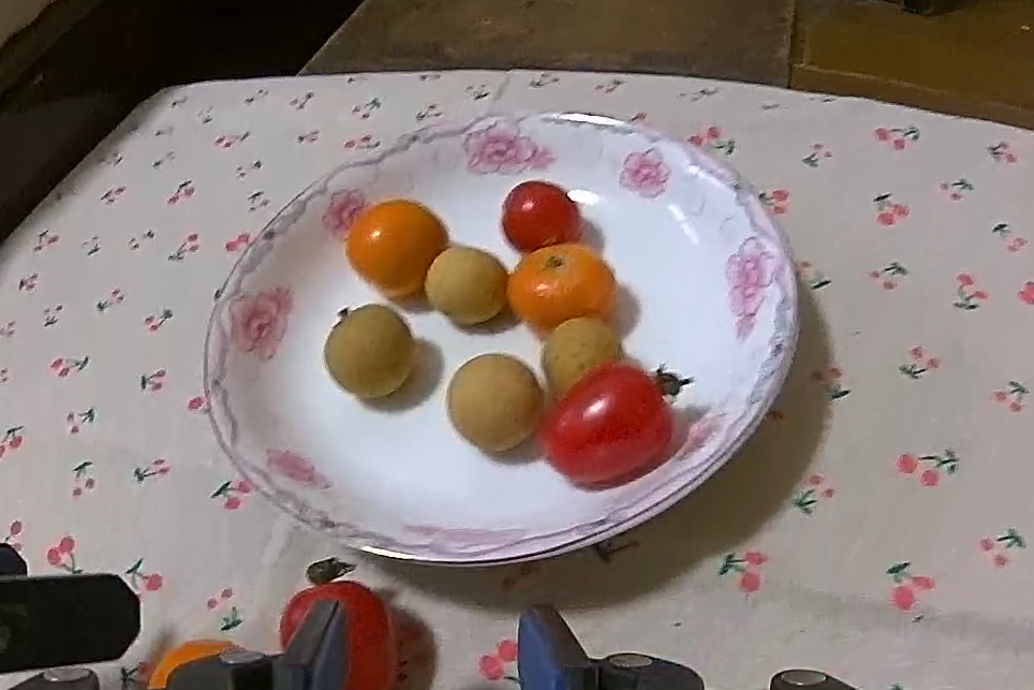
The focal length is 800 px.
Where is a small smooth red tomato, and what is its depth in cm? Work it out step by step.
Location: (538, 215)
Opposite edges: (502, 222), (576, 205)
Apparent size = √((576 − 502)² + (222 − 205)²) = 76 px
Actual size ≈ 2.6 cm
Distance from the camera = focal length × actual size / apparent size = 800 × 2.6 / 76 = 27.4 cm
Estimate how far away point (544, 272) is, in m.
0.246
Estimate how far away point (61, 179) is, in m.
0.424
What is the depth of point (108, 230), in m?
0.372
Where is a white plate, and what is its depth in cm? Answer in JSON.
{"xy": [383, 476], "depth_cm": 24.3}
